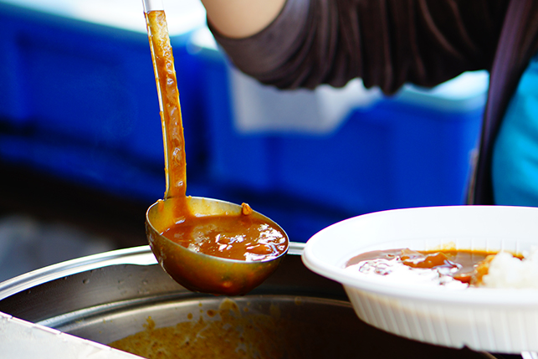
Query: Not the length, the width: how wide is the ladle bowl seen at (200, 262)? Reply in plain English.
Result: The estimated width of the ladle bowl seen at (200, 262) is 8.7 cm.
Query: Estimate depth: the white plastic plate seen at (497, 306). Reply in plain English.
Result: The depth at the white plastic plate seen at (497, 306) is 48.3 cm.
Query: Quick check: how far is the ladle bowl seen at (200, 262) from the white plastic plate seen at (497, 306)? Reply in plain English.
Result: Measured in 3D, the distance from the ladle bowl seen at (200, 262) to the white plastic plate seen at (497, 306) is 21.4 cm.
